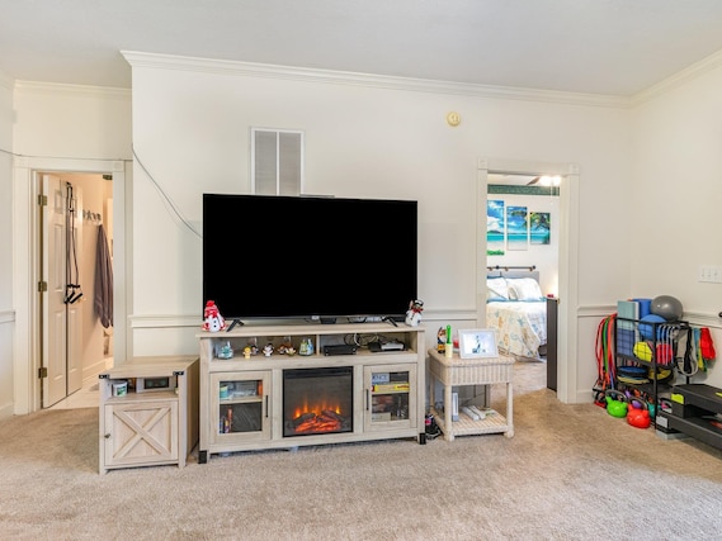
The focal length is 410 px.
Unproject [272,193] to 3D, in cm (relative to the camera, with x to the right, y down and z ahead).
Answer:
(-67, -59, 316)

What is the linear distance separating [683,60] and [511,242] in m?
4.27

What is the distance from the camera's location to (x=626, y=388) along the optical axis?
3370 mm

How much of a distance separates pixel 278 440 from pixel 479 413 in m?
1.49

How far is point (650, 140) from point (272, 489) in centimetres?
400

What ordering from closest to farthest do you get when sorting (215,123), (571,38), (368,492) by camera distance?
(368,492), (571,38), (215,123)

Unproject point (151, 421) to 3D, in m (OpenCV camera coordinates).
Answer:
(-1.25, 0.91, 2.52)

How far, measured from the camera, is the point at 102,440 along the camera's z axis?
247 cm

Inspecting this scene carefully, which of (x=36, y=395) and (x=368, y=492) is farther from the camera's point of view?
(x=36, y=395)

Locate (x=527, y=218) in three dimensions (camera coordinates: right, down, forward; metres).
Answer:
(2.94, -0.92, 7.13)

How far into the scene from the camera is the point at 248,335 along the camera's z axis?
8.70 feet

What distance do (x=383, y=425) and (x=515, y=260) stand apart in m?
5.12

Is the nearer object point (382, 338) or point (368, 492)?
point (368, 492)

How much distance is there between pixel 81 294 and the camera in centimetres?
429

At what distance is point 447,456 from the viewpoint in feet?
8.68

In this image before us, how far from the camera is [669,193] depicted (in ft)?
10.8

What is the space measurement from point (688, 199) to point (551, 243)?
4115 millimetres

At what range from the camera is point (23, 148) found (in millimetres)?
3521

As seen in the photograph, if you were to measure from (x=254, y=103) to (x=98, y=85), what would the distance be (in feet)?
4.77

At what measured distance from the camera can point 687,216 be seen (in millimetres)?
3151

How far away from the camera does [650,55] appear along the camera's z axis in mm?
2857

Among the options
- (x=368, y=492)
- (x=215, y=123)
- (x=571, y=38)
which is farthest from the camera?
(x=215, y=123)
